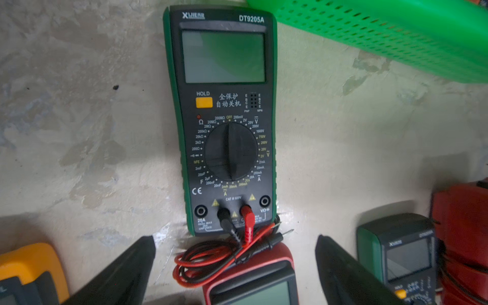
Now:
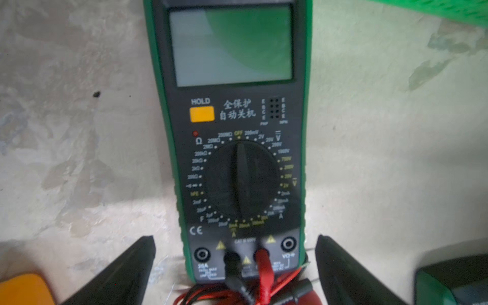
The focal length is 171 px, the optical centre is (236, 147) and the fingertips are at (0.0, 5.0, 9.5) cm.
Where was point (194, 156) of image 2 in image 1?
[197, 133]
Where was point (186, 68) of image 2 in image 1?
[193, 70]
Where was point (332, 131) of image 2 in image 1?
[294, 122]
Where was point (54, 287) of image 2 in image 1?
[62, 256]
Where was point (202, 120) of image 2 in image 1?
[204, 107]
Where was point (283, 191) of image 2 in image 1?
[260, 160]
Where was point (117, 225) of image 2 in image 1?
[125, 197]
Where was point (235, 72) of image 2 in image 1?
[226, 75]
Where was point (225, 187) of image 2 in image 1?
[219, 157]
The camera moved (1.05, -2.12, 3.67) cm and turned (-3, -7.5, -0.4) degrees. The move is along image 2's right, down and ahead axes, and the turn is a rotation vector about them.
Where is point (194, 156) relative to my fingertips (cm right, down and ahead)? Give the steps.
Match in image 1: (197, 133)
Lens distortion: small
With the camera's turn undone = (197, 133) rotated by (3, 7.5, 0.4) degrees = (220, 124)
Shift in y = 124 − 156 = -32 px
Pixels from centre = 124 − 147 = -23 px
Depth = (focal length × move down − pixels from centre × move ahead) ÷ shift = (171 × (-2.12) − (-23) × 3.67) ÷ (-32) = (-362.52 − (-84.41)) ÷ (-32) = -278.11 ÷ (-32) = 8.7 cm
Right of the camera = (x − centre x) × depth ÷ focal length = (194 − 236) × 8.7 ÷ 171 = -2.1 cm
Down from the camera = (y − centre y) × depth ÷ focal length = (156 − 147) × 8.7 ÷ 171 = 0.5 cm
From the fingertips = (right, down, depth) − fingertips = (-2.1, 0.5, 8.7) − (0.0, 5.0, 9.5) = (-2.1, -4.5, -0.8) cm
If I closed now, would that point be between the fingertips? no
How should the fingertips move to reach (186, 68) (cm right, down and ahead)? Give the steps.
Match in image 1: (193, 70)
Lens distortion: small
With the camera's turn undone = (193, 70) rotated by (3, 7.5, 0.4) degrees = (216, 61)
Shift in x = 216 − 186 = 30 px
Pixels from centre = 216 − 236 = -20 px
Depth = (focal length × move right − pixels from centre × move ahead) ÷ shift = (171 × 1.05 − (-20) × 3.67) ÷ 30 = (179.55 − (-73.4)) ÷ 30 = 252.95 ÷ 30 = 8.4 cm
Right of the camera ≈ -2.4 cm
Down from the camera ≈ -3.7 cm
From the fingertips = (right, down, depth) − fingertips = (-2.4, -3.7, 8.4) − (0.0, 5.0, 9.5) = (-2.4, -8.7, -1.1) cm
If I closed now, would that point be between the fingertips? no
